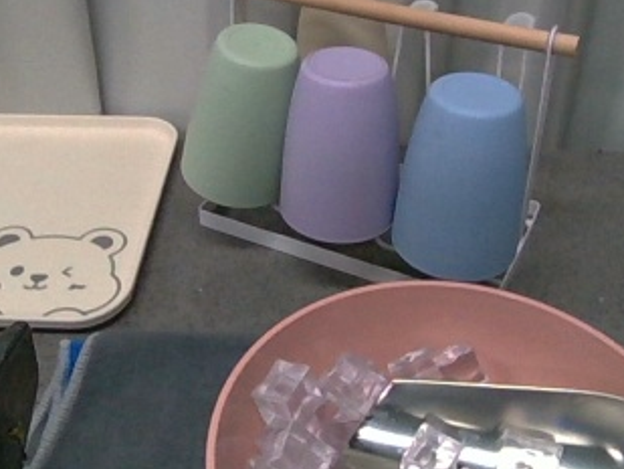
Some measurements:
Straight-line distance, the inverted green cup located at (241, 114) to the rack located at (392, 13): 12.1 cm.
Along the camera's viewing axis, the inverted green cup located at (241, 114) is 50.1 cm out.
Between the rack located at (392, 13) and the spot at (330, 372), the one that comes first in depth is the spot at (330, 372).
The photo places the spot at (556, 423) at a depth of 34.3 cm.
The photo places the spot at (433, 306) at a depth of 41.2 cm.
